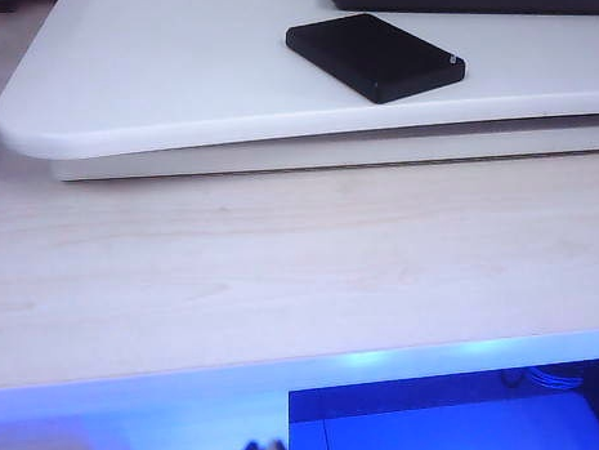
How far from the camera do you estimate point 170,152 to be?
38.3 centimetres

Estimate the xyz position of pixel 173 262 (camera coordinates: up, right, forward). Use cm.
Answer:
(-2.2, -7.4, 34.6)

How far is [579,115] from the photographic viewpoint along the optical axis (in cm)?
41.4

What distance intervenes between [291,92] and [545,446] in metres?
0.94

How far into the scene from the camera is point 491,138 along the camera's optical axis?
411mm

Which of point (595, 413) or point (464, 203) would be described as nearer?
point (464, 203)

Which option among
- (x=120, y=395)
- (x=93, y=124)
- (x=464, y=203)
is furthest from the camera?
(x=464, y=203)

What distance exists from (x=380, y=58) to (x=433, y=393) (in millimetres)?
884

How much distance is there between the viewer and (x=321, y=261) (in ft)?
1.14

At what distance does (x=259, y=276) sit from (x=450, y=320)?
11.0 cm

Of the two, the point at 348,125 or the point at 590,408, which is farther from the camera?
the point at 590,408

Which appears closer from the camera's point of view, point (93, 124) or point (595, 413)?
point (93, 124)

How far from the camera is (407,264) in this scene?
0.35m

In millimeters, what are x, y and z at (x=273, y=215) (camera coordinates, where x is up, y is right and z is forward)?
(6, -17, 381)

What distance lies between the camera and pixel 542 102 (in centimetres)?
39.3

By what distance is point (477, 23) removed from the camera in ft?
1.64

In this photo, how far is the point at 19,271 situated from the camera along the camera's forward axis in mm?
340

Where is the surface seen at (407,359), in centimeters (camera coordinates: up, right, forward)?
(-7.0, 5.6, 30.2)

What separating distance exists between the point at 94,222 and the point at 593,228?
31.9 centimetres

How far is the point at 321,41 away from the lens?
430mm

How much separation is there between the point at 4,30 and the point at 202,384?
50.5cm

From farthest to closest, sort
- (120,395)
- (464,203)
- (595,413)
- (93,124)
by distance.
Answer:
(595,413) > (464,203) > (93,124) > (120,395)

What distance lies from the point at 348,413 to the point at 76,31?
0.86m
